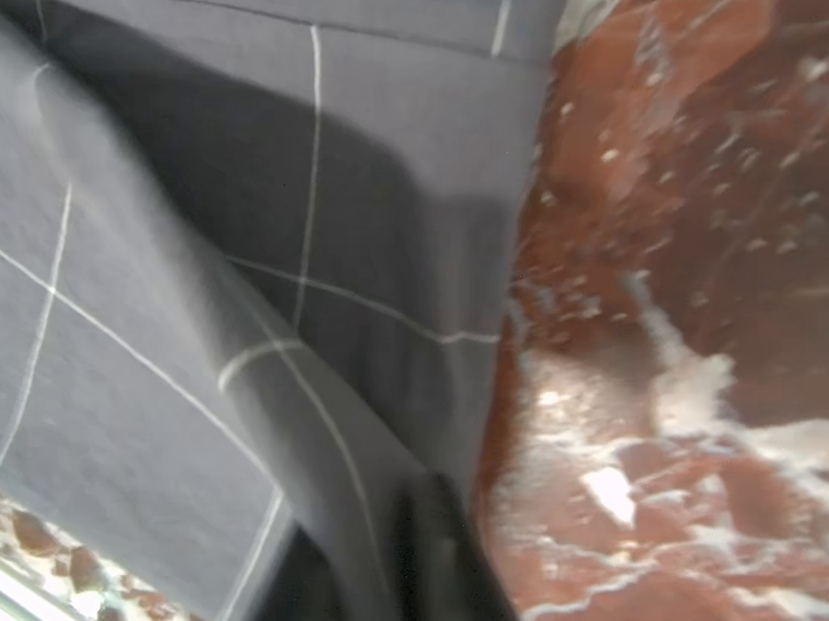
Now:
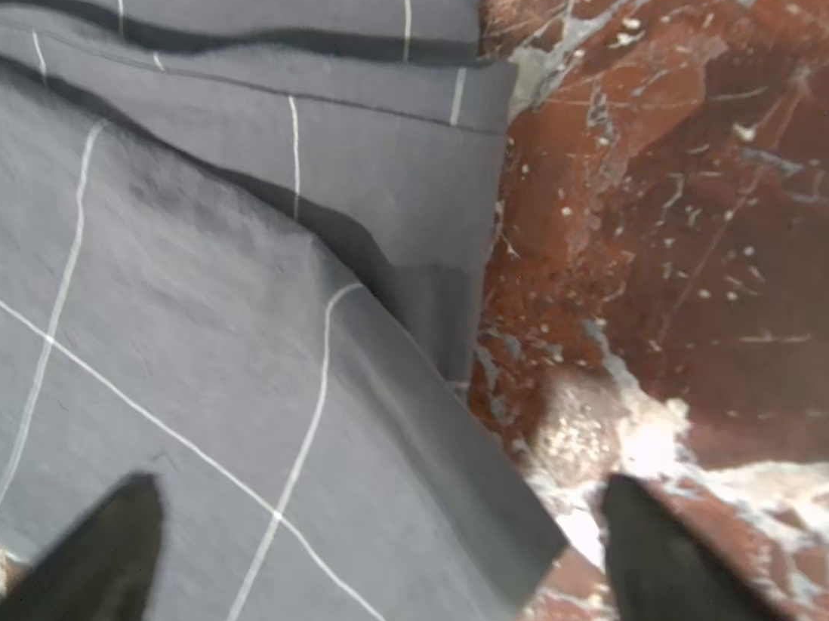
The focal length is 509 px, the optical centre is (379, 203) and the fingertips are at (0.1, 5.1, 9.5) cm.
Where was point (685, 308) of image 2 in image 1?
[736, 258]
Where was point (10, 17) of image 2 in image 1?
out of view
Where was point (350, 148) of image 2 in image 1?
[378, 82]
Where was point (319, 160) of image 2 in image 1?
[343, 96]
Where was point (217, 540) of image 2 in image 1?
[230, 497]
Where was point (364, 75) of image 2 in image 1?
[396, 1]
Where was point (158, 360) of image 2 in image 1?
[164, 312]
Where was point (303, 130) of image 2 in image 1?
[326, 63]
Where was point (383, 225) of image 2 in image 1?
[413, 167]
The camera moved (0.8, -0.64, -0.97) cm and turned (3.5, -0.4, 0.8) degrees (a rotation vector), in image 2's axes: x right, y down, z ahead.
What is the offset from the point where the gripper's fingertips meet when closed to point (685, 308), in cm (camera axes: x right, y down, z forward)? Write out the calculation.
Same point in image 1: (736, 258)
Lens distortion: small
Without the rotation = (736, 258) rotated by (-3.5, 0.4, -0.8) degrees = (745, 285)
Parallax in x = 745 - 685 = 60 px
Pixels from centre = 745 - 379 = 366 px
Depth = (focal length × move right - pixels from centre × move ahead) / parallax = (509 × 0.8 - 366 × (-0.97)) / 60 = (407.2 - (-355.02)) / 60 = 762.22 / 60 = 12.7 cm
Right of the camera ≈ 7.7 cm
Down from the camera ≈ 2.4 cm
From the fingertips = (right, down, depth) - fingertips = (7.7, 2.4, 12.7) - (0.1, 5.1, 9.5) = (7.6, -2.7, 3.2) cm
Would closing now pinch that exact spot? no
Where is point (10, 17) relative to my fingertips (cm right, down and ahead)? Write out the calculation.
Same point in image 1: out of view, so can't triangulate
Depth ≈ 17.4 cm
Right of the camera ≈ -12.6 cm
Down from the camera ≈ -5.9 cm
From the fingertips = (right, down, depth) - fingertips = (-12.6, -5.9, 17.4) - (0.1, 5.1, 9.5) = (-12.7, -11.0, 7.9) cm
Would closing now pinch that exact spot? no
